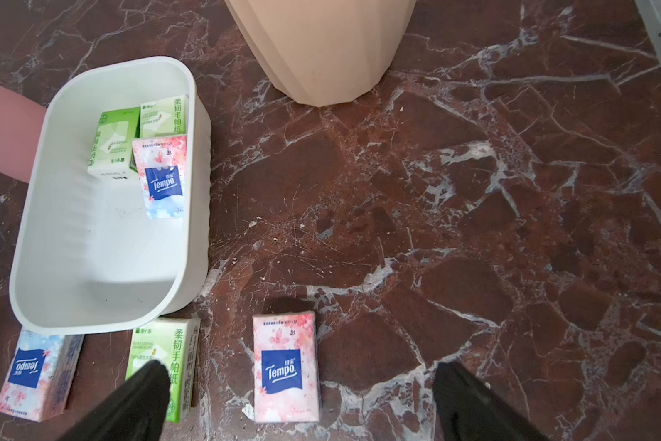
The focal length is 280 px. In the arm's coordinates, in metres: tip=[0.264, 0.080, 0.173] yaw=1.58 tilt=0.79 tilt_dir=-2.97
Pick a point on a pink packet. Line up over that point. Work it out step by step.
Pink packet: at (286, 367)
Spot straight below the gripper: (332, 331)
Gap right in the image ≈ -0.036 m
Gap up in the image ≈ -0.024 m
Image right, in the arm's axes = (cos(yaw), sin(yaw)) = (cos(1.58), sin(1.58)) = (-0.009, 1.000)
Image up, in the arm's axes = (-sin(yaw), cos(yaw)) = (-1.000, -0.009)
Move = gap right · image right + gap up · image up = -0.036 · (-0.009, 1.000) + (-0.024) · (-1.000, -0.009) = (0.024, -0.036) m
Target = tip + move = (0.264, 0.080) + (0.024, -0.036) = (0.288, 0.044) m
Distance to move = √(0.024² + (-0.036)²) = 0.043 m
Lined up already (within 0.02 m)? 0.043 ≥ 0.02, so no
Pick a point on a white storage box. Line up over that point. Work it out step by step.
White storage box: at (109, 268)
Spot straight below the gripper: (332, 331)
Gap right in the image ≈ -0.237 m
Gap up in the image ≈ 0.055 m
Image right, in the arm's axes = (cos(yaw), sin(yaw)) = (cos(1.58), sin(1.58)) = (-0.009, 1.000)
Image up, in the arm's axes = (-sin(yaw), cos(yaw)) = (-1.000, -0.009)
Move = gap right · image right + gap up · image up = -0.237 · (-0.009, 1.000) + 0.055 · (-1.000, -0.009) = (-0.053, -0.237) m
Target = tip + move = (0.264, 0.080) + (-0.053, -0.237) = (0.211, -0.157) m
Distance to move = √((-0.053)² + (-0.237)²) = 0.243 m
Lined up already (within 0.02 m)? 0.243 ≥ 0.02, so no
